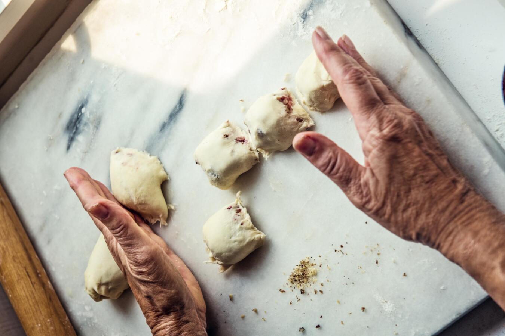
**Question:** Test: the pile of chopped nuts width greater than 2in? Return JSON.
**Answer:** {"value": false}

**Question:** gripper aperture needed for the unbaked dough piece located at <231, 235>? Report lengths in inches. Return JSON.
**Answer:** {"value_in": 2}

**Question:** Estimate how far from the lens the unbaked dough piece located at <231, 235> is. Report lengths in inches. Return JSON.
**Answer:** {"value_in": 19}

